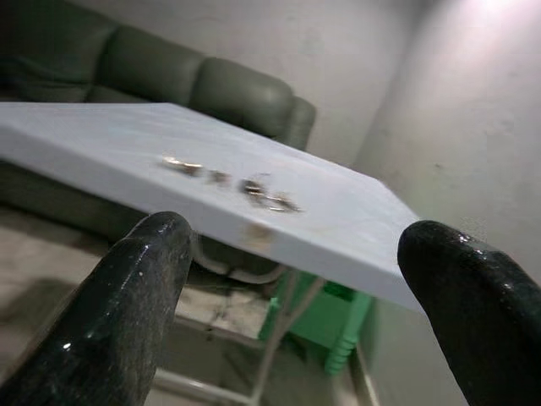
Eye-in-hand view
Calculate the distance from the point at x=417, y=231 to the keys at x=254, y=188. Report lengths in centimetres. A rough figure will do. 43 centimetres
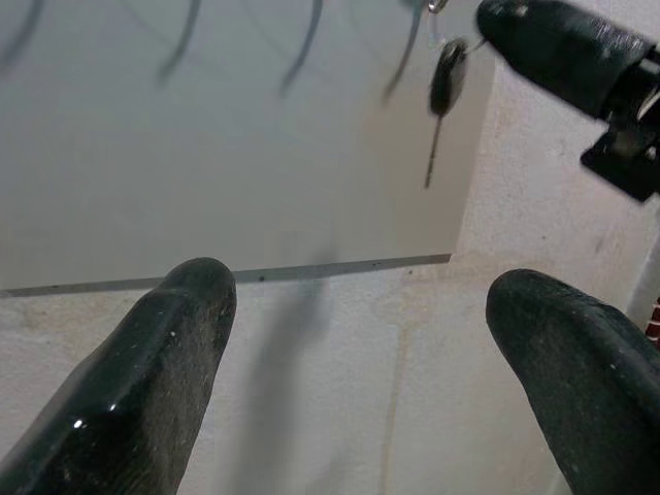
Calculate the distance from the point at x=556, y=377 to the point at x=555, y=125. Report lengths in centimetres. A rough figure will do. 30 centimetres
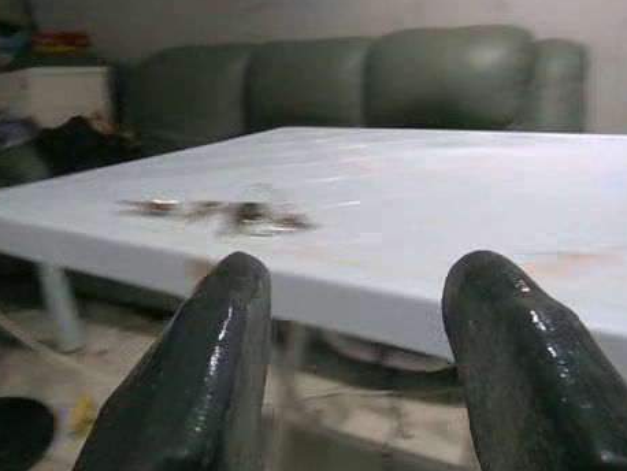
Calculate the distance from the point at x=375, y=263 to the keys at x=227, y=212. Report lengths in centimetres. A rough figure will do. 20 centimetres
